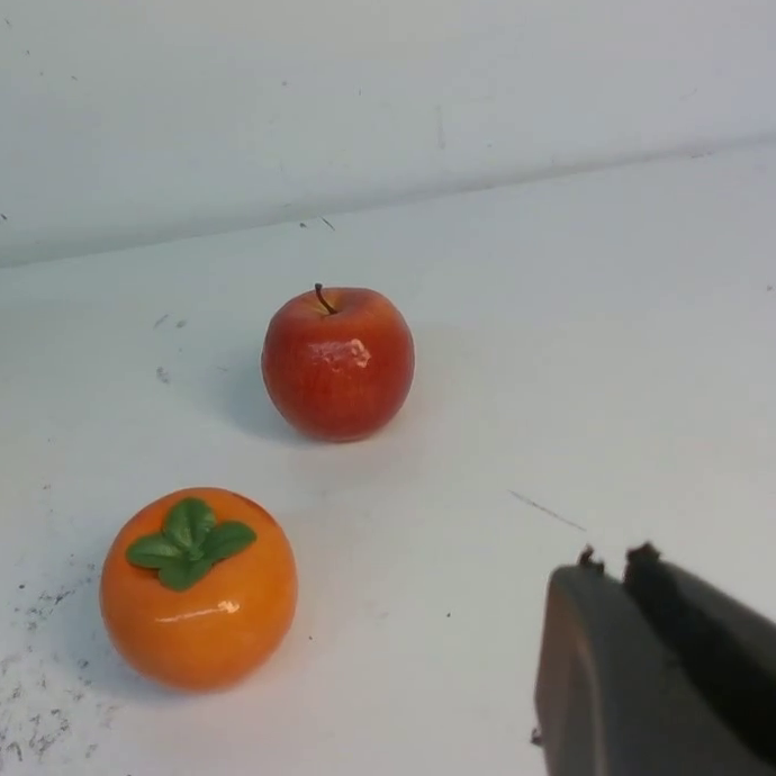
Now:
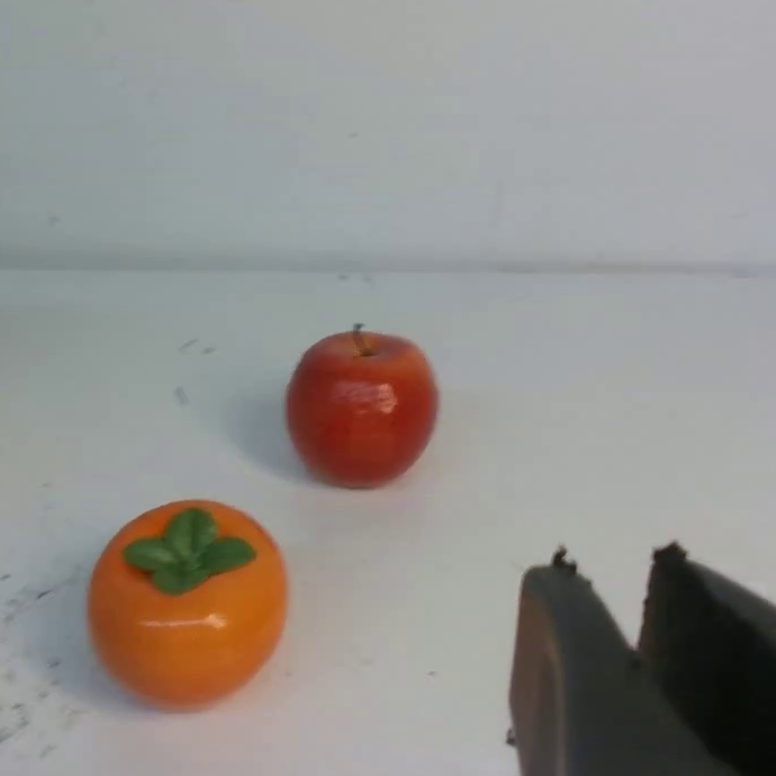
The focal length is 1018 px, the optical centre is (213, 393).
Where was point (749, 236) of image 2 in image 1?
[694, 117]
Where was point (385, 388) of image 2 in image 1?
[356, 343]
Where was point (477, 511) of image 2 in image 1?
[465, 444]
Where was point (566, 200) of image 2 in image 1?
[508, 112]
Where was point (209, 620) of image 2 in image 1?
[221, 606]
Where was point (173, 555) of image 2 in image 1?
[176, 547]
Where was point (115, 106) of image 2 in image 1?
[45, 92]
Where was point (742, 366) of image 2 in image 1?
[704, 252]
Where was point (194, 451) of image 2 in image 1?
[182, 429]
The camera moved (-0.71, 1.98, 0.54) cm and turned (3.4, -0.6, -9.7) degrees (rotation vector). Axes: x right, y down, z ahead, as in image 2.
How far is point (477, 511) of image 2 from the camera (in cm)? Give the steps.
In image 1: (465, 444)
Lens distortion: small
Without the rotation = (465, 444) rotated by (-3.4, 0.6, 9.7) degrees = (460, 548)
Disparity in y = 548 − 511 = 37 px
Pixels from centre = 548 − 393 = 155 px
Depth = (focal length × move down − pixels from centre × move ahead) / disparity = (1018 × 1.98 − 155 × 0.54) / 37 = (2015.64 − 83.7) / 37 = 1931.94 / 37 = 52.2 cm
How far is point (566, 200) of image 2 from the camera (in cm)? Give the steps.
In image 1: (508, 112)
Lens distortion: small
Without the rotation = (508, 112) rotated by (-3.4, 0.6, 9.7) degrees = (553, 229)
Disparity in y = 229 − 200 = 29 px
Pixels from centre = 229 − 393 = -164 px
Depth = (focal length × move down − pixels from centre × move ahead) / disparity = (1018 × 1.98 − (-164) × 0.54) / 29 = (2015.64 − (-88.56)) / 29 = 2104.2 / 29 = 72.6 cm
